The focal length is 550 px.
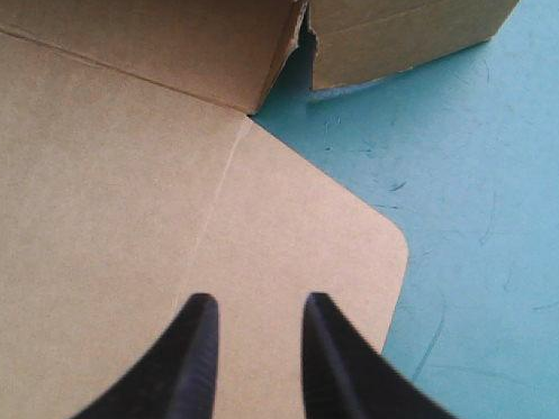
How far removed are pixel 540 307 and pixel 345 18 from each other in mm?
166

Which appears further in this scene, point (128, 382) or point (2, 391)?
point (2, 391)

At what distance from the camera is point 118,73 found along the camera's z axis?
0.943 feet

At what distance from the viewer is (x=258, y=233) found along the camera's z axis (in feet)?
0.903

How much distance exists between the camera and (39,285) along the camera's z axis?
10.69 inches

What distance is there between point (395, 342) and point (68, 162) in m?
0.185

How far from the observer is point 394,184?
27.9 centimetres

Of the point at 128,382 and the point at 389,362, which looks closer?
the point at 128,382

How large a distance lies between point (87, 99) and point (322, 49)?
0.438 ft

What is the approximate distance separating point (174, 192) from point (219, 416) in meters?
0.108

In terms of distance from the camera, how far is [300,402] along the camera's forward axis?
26.2 cm

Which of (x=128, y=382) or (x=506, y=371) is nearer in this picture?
(x=128, y=382)

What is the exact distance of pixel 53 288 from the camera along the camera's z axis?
0.890 ft

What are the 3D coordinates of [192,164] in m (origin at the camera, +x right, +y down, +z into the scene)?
(-0.044, -0.023, 0.280)

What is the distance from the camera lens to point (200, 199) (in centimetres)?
27.8

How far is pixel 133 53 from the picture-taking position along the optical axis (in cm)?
28.8

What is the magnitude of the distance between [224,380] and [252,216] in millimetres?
79

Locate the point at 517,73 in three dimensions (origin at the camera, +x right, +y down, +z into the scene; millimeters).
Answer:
(120, -69, 287)

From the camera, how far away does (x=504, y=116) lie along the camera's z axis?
0.930 ft

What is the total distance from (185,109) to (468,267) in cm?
16.1

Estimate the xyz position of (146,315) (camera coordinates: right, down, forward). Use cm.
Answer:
(-6.4, 5.1, 27.0)
